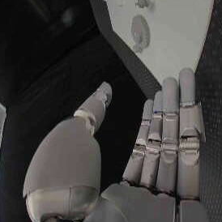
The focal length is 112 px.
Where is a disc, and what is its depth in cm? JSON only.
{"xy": [139, 32], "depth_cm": 19.0}
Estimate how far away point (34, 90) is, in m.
0.996
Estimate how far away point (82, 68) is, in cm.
99.4
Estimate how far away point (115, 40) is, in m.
0.431
